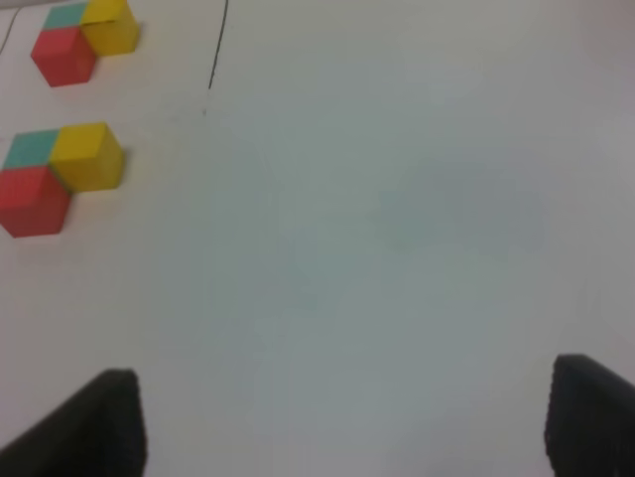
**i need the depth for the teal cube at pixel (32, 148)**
about 45.0 centimeters

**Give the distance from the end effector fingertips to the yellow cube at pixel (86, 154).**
about 37.0 centimeters

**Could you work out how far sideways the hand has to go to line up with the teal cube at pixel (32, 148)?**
left 20.4 centimeters

